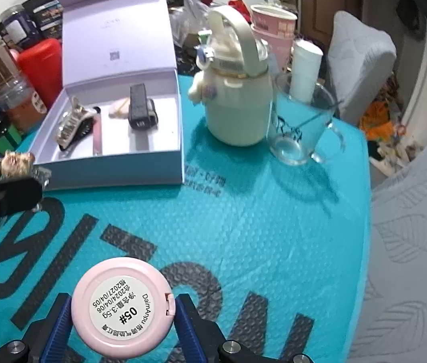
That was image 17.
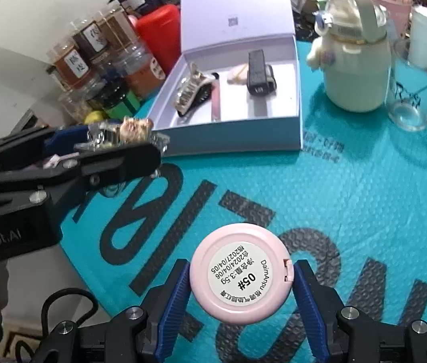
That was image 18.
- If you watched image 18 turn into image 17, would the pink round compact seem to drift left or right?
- Left
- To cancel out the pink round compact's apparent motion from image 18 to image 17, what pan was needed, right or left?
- Left
